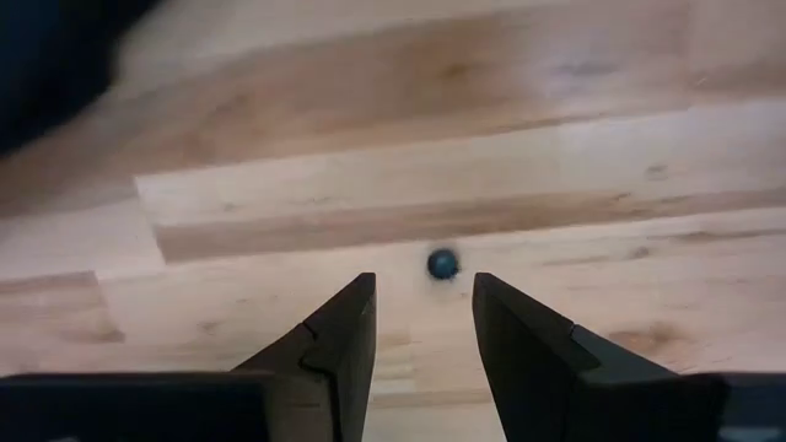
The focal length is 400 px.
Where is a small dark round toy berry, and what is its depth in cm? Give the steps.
Location: (443, 258)
Edge pixels: (428, 264), (458, 264)
Apparent size = 458 − 428 = 30 px
Real size ≈ 1.3 cm
Distance from the camera = focal length × real size / apparent size = 400 × 1.3 / 30 = 17.3 cm
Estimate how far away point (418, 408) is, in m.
0.216
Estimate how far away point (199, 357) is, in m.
0.214
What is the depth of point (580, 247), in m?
0.174
